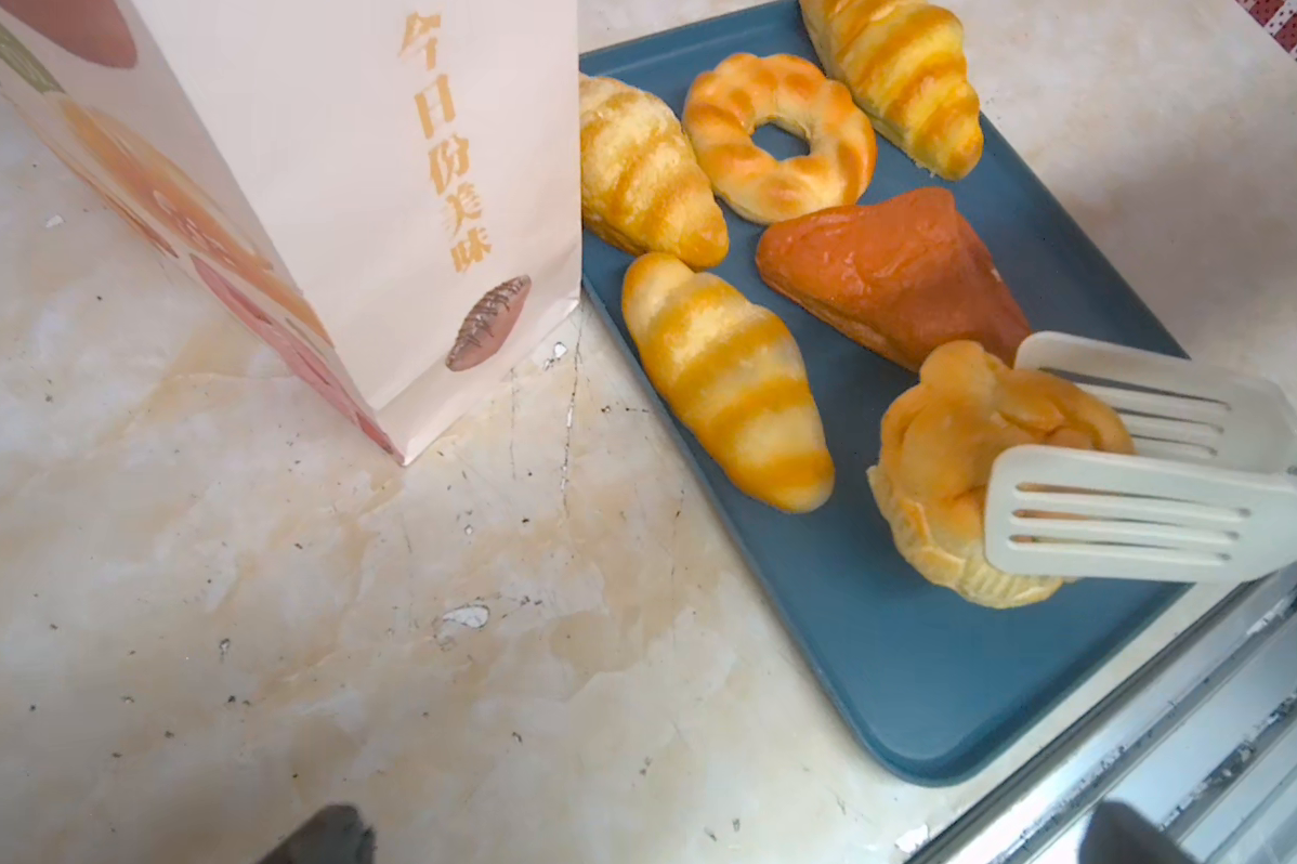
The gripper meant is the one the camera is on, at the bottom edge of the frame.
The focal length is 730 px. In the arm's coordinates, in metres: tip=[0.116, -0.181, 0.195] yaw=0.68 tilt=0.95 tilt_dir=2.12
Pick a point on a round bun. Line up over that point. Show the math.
Round bun: pixel (964, 455)
Spot straight below the gripper: (621, 846)
Gap right in the picture ≈ 0.098 m
Gap up in the picture ≈ 0.106 m
Picture right, in the arm's axes = (cos(yaw), sin(yaw)) = (cos(0.68), sin(0.68)) = (0.778, 0.629)
Picture up, in the arm's axes = (-sin(yaw), cos(yaw)) = (-0.629, 0.778)
Move = gap right * picture right + gap up * picture up = 0.098 * (0.778, 0.629) + 0.106 * (-0.629, 0.778) = (0.010, 0.144) m
Target = tip + move = (0.116, -0.181) + (0.010, 0.144) = (0.126, -0.037) m
Distance to move = sqrt(0.010^2 + 0.144^2) = 0.144 m
Already lined up (within 0.02 m)? 0.144 >= 0.02, so no
